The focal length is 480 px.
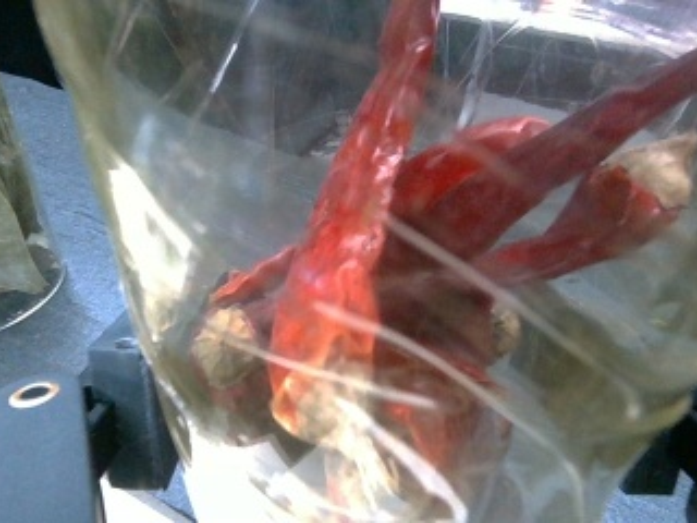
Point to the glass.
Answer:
(390, 434)

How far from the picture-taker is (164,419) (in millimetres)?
71

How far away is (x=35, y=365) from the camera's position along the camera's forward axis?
0.161m

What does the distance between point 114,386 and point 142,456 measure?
0.037 feet

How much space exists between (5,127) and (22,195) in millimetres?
25

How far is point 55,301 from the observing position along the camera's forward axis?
186mm

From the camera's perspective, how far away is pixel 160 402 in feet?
0.233

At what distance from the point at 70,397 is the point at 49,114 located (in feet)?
1.083

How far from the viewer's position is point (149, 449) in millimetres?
69

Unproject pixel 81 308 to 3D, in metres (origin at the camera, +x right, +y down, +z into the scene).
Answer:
(-0.107, 0.019, 0.185)

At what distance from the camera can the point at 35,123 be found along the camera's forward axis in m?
0.306

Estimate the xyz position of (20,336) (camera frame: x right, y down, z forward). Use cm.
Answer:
(-12.2, 2.8, 17.0)

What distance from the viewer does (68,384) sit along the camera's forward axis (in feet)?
0.206

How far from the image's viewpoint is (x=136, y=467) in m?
0.069

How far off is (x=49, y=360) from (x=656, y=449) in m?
0.178
